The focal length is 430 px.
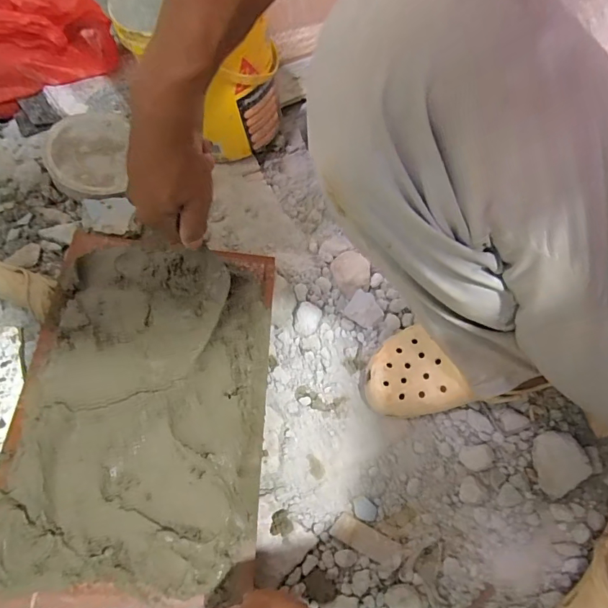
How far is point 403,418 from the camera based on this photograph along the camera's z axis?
505 millimetres

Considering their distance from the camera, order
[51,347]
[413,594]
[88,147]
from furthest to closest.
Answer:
[88,147] > [51,347] > [413,594]

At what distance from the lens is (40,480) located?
387 millimetres

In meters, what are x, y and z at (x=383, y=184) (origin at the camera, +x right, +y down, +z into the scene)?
(0.037, -0.054, 0.202)

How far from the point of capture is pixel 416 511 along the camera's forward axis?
474 millimetres

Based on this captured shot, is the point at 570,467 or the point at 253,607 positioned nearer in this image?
the point at 253,607

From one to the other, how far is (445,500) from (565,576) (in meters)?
0.142

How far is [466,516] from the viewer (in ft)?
1.541

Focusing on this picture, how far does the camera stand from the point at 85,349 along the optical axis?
0.458 m

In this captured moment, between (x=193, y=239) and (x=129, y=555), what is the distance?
11.85 inches

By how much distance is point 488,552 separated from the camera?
44.8 cm

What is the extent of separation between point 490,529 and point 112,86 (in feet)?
2.843

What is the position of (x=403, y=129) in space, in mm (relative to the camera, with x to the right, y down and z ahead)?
(41, -71, 184)

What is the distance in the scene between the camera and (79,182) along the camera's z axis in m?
0.629

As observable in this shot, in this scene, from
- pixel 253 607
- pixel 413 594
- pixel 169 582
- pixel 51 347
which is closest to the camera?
pixel 253 607

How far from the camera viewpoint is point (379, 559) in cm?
44.7

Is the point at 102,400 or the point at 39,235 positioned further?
the point at 39,235

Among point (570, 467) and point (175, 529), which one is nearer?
point (175, 529)

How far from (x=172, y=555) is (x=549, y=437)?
428 millimetres

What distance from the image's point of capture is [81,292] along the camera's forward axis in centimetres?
50.3

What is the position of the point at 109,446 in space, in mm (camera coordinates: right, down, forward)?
(-189, 142, 415)

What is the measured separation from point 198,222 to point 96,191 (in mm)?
289

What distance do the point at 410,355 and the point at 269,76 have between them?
41.5 centimetres
